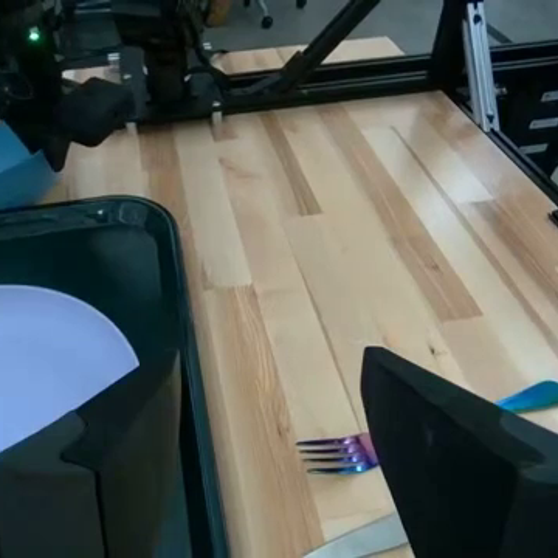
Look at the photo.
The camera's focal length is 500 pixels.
Suppose the tray near x=104, y=250 gets bumped rightward in the photo. Does that move it toward the centre?
Yes.
Facing the lens head-on, would the tray near x=104, y=250 be off to your left or right?
Right.
